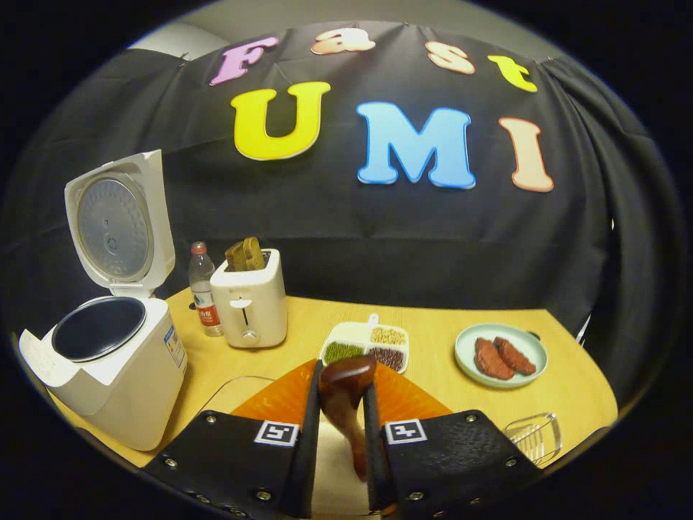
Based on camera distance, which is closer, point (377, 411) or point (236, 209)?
point (377, 411)

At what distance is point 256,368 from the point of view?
33.7 cm

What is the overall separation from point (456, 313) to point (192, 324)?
648 millimetres

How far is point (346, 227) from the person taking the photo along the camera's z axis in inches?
24.45

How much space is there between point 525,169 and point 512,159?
5.4 centimetres

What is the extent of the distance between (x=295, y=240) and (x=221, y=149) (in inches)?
16.15

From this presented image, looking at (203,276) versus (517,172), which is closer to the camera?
(203,276)

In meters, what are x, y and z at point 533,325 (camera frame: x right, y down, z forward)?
(0.471, 0.182, 0.422)

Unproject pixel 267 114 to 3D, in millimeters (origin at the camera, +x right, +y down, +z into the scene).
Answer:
(-232, -493, 538)

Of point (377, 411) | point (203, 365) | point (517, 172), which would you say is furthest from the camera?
point (517, 172)

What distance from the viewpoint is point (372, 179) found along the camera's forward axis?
23.05 inches

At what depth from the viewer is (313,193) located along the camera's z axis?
60.3 centimetres

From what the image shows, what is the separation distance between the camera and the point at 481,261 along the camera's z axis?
1.936ft

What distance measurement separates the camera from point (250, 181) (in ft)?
1.96

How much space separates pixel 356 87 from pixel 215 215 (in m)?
0.62

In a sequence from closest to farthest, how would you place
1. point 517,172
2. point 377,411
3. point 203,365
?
point 377,411
point 203,365
point 517,172

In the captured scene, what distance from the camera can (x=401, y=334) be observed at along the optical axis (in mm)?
437

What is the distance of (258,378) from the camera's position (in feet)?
1.03

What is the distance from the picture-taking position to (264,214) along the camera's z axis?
0.62 m

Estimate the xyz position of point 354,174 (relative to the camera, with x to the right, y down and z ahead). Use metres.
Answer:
(0.021, -0.259, 0.586)

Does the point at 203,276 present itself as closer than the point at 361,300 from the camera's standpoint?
Yes

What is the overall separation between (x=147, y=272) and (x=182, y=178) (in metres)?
0.54

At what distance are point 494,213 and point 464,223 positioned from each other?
10.4 cm
